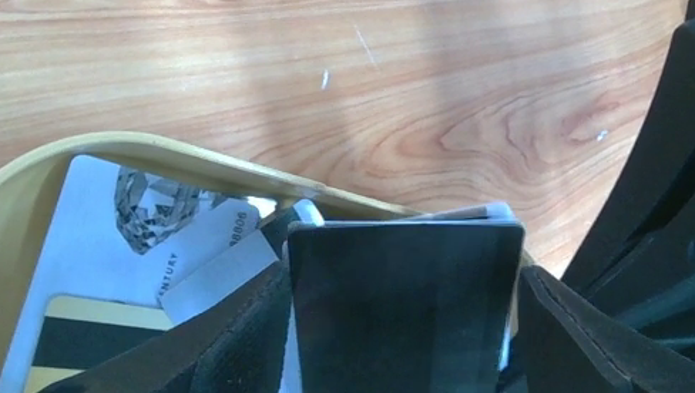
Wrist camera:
**Is the distance from the camera to the point at (678, 262) greater than the distance to the point at (466, 100)?**
no

**For this image, determine the depth of the point at (399, 184). In m, please.**
0.242 m

**Let me know the depth of the point at (128, 257). In m, please.**
0.176 m

**the camera and the point at (480, 284) less than 0.3 m apart?**
yes

**The point at (136, 114) is further than the point at (466, 346) by how much in m?**
0.036 m

